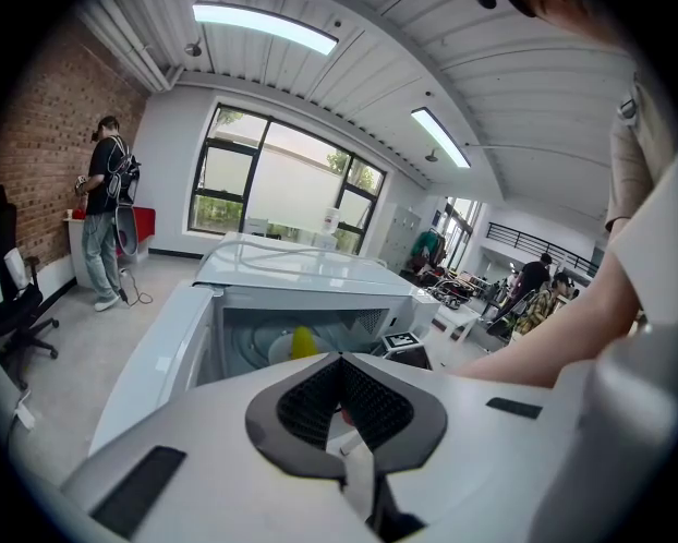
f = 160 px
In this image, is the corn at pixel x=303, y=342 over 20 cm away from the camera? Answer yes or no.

yes

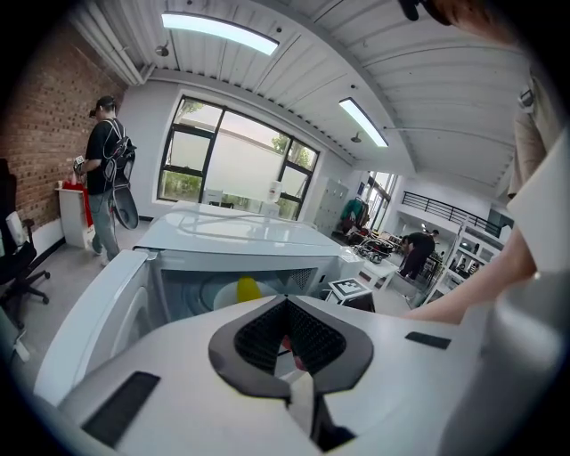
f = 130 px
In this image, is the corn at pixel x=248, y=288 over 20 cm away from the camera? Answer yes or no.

yes

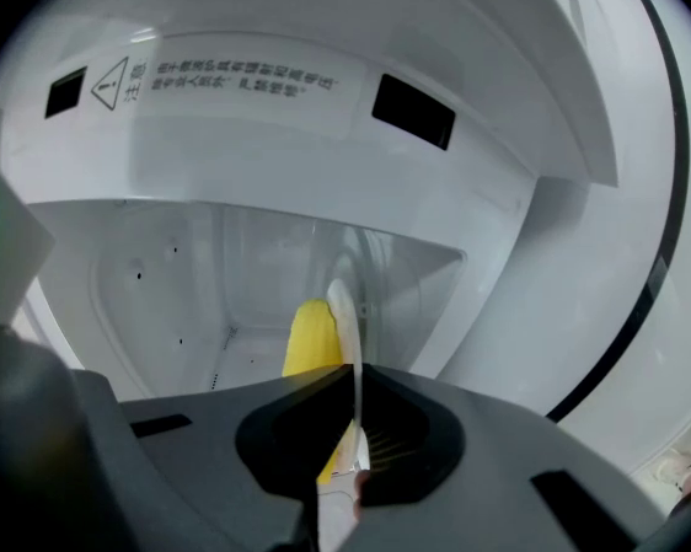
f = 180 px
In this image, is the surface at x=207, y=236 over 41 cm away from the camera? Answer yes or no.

no

